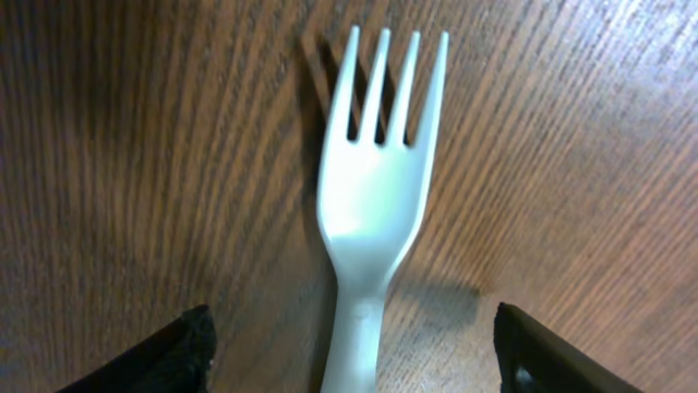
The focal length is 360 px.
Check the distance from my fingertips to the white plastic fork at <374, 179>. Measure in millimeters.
42 mm
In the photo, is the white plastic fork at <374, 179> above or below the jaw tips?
above
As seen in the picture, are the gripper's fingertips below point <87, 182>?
yes
